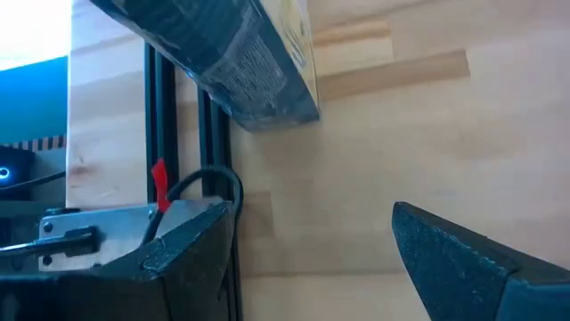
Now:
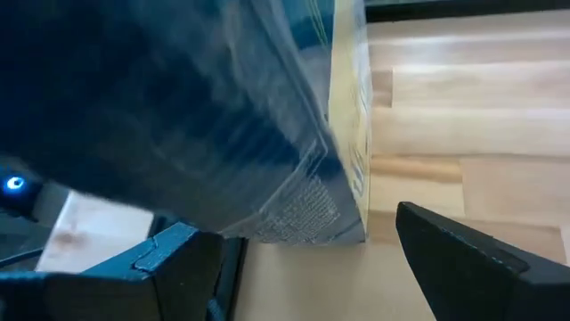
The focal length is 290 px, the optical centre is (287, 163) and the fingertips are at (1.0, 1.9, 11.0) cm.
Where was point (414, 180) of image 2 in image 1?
[352, 42]
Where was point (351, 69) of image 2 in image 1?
out of view
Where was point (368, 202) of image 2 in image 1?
[314, 71]
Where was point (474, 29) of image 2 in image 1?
out of view
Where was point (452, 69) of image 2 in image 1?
out of view
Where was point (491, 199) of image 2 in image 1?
[415, 41]
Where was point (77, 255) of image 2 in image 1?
[94, 181]
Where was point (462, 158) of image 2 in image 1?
[390, 13]
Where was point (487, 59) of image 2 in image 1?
out of view
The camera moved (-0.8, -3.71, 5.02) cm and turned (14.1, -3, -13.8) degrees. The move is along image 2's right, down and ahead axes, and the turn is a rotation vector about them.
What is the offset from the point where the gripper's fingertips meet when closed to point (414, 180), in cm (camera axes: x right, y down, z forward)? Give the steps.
Match in image 1: (352, 42)
Lens distortion: small
Without the rotation = (352, 42) rotated by (-14.1, 3, 13.8) degrees = (381, 137)
Disparity in y = 137 - 180 = -43 px
Pixels from centre = 137 - 163 = -26 px
Depth = (focal length × move down - pixels from centre × move ahead) / disparity = (290 × (-3.71) - (-26) × 5.02) / (-43) = (-1075.9 - (-130.52)) / (-43) = -945.38 / (-43) = 22.0 cm
Right of the camera = (x - centre x) × depth / focal length = (414 - 287) × 22.0 / 290 = 9.6 cm
Down from the camera = (y - centre y) × depth / focal length = (180 - 163) × 22.0 / 290 = 1.3 cm
From the fingertips = (right, down, depth) - fingertips = (9.6, 1.3, 22.0) - (1.0, 1.9, 11.0) = (8.6, -0.6, 11.0) cm
Is that point where the fingertips would close? no
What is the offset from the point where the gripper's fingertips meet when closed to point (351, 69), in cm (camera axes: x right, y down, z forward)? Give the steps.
Match in image 1: out of view, so can't triangulate
Depth by eye ≈ 12.6 cm
Right of the camera = (x - centre x) × depth / focal length = (351 - 287) × 12.6 / 290 = 2.8 cm
Down from the camera = (y - centre y) × depth / focal length = (69 - 163) × 12.6 / 290 = -4.1 cm
From the fingertips = (right, down, depth) - fingertips = (2.8, -4.1, 12.6) - (1.0, 1.9, 11.0) = (1.8, -6.0, 1.6) cm
Is that point where the fingertips would close? no
